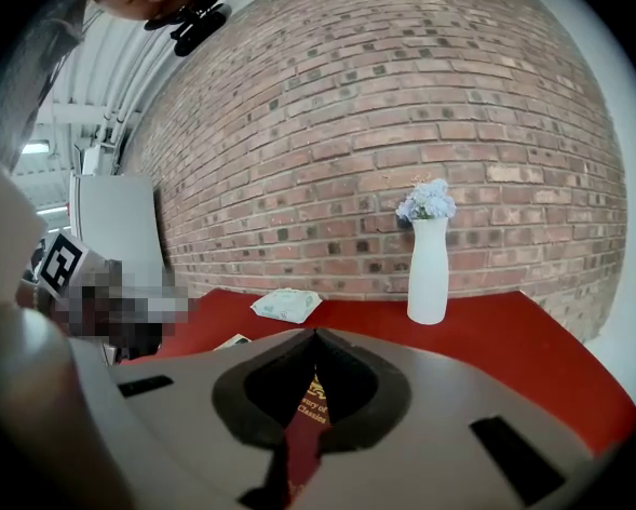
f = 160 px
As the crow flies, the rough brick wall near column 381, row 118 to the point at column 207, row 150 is 72.3 centimeters.
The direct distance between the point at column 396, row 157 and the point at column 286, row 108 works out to 38.9 centimeters.
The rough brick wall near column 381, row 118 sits 34.5 centimeters from the camera.
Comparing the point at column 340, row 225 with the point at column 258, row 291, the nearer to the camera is the point at column 340, row 225.
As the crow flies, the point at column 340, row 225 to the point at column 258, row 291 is 42.6 centimeters.
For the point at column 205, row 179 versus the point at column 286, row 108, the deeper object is the point at column 205, row 179.
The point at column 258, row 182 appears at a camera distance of 52.3 centimeters.
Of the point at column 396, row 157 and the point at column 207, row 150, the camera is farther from the point at column 207, row 150.
